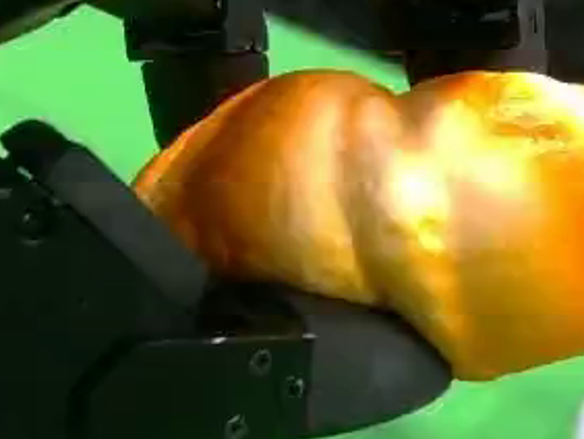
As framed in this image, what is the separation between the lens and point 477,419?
26.7 cm

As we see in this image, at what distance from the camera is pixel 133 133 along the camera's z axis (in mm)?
438

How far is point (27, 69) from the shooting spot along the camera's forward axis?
0.49 metres

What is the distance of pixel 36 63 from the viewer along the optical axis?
20.01 inches

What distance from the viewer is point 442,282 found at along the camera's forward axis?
109 millimetres
